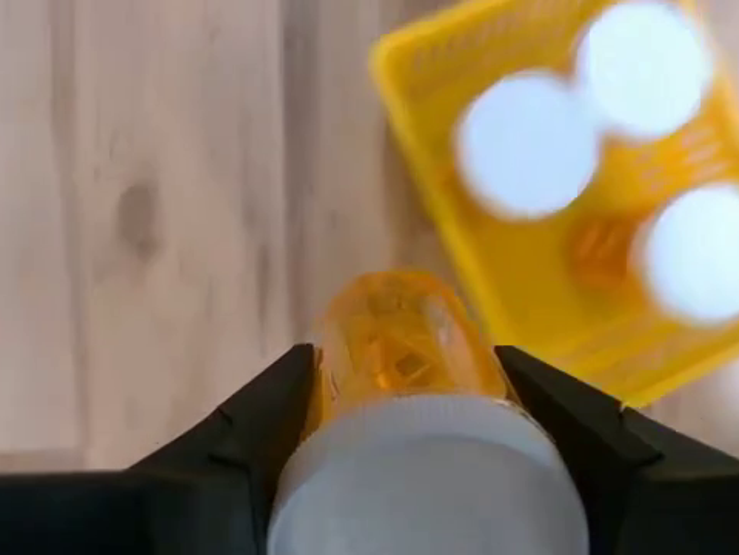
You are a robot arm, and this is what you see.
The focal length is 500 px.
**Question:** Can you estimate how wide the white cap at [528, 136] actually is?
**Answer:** 4.5 cm

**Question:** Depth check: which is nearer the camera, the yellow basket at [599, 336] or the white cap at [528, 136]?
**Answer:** the white cap

